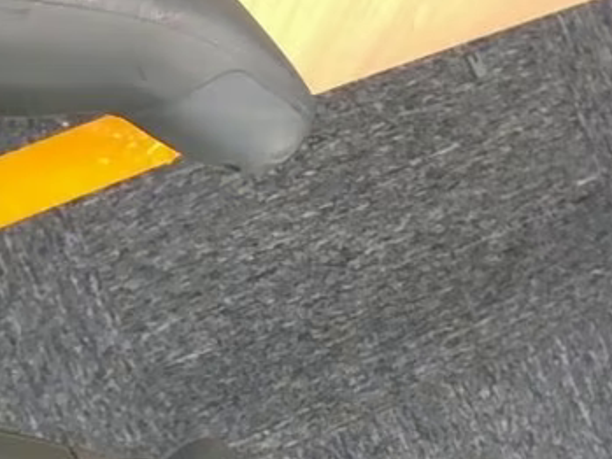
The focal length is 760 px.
In camera coordinates, the surface at (x=588, y=120) has a depth of 798 mm.
distance from the surface at (x=505, y=442) to the surface at (x=56, y=216) is roughly 506 mm
The range from the camera to the surface at (x=56, y=216) is 726 mm.
The camera sees the surface at (x=505, y=442) at a depth of 770 mm.
The surface at (x=241, y=424) is at a depth of 738 mm.
